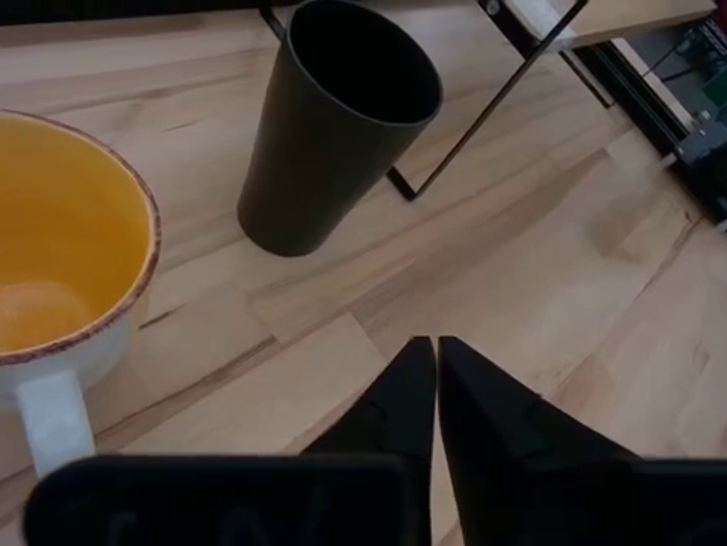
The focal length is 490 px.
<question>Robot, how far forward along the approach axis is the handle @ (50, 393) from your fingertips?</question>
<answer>Still 2.3cm.</answer>
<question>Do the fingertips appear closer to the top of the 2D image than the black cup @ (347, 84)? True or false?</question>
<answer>False.</answer>
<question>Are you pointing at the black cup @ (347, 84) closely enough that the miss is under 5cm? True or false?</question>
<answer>False</answer>
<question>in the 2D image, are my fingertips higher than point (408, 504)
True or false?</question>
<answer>True.</answer>
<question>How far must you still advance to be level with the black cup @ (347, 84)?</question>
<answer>It's 17.9cm.</answer>
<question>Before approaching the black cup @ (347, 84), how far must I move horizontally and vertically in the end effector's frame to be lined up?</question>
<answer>Move 3.4cm to the left and 6.3cm up.</answer>
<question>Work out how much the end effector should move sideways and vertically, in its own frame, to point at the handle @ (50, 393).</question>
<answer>It's 10.9cm to the left and 2.4cm down.</answer>
